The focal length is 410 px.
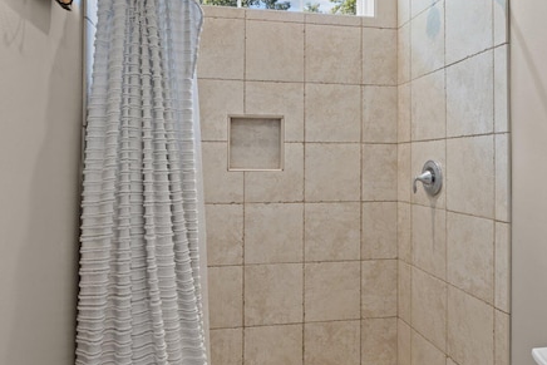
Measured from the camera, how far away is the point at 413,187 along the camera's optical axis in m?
2.04

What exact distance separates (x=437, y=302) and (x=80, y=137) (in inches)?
66.9

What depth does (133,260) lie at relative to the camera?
1139 millimetres

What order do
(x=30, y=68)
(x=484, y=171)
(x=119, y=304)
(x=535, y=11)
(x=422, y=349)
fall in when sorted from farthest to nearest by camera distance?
(x=422, y=349) → (x=484, y=171) → (x=535, y=11) → (x=119, y=304) → (x=30, y=68)

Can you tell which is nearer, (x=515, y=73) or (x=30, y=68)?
(x=30, y=68)

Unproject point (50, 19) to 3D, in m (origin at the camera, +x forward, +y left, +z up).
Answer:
(0.97, 0.53, 0.39)

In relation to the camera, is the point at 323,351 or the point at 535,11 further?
the point at 323,351

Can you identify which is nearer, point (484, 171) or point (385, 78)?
point (484, 171)

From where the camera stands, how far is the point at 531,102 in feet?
4.42

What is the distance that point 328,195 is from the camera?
2317 mm

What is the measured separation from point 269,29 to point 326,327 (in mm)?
1689

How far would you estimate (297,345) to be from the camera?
232 centimetres

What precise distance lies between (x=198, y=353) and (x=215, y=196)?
109cm

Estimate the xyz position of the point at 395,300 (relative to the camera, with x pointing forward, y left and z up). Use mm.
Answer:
(2398, -708, -675)

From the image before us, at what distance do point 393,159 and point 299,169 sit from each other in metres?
0.56

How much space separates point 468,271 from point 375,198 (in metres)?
0.73

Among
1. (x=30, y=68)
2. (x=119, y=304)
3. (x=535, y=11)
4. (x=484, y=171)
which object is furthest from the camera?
(x=484, y=171)

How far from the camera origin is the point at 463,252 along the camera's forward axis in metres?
1.75

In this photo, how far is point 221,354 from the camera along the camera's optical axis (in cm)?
227

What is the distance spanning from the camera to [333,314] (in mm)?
2344

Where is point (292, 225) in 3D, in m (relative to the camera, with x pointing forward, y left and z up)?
(2.29, -0.11, -0.23)

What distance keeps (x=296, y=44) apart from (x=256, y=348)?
1677 millimetres

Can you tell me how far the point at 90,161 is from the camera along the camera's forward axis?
1.12m
